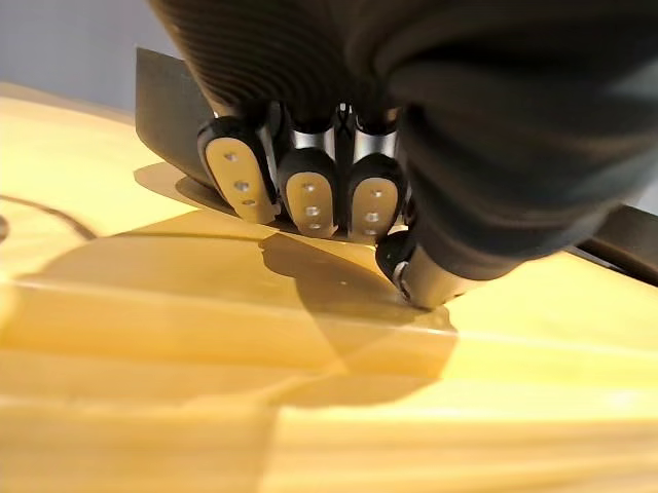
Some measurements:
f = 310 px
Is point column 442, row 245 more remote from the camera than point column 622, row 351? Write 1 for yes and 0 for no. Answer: 0
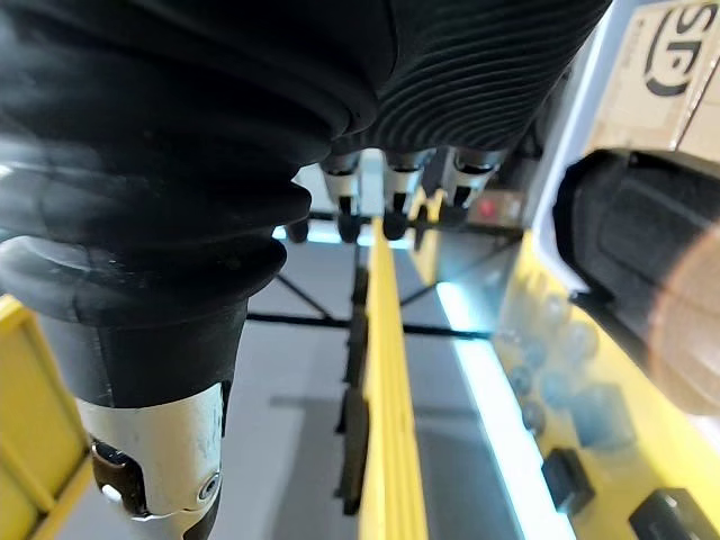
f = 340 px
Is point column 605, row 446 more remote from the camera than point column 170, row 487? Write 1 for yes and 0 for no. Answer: 1
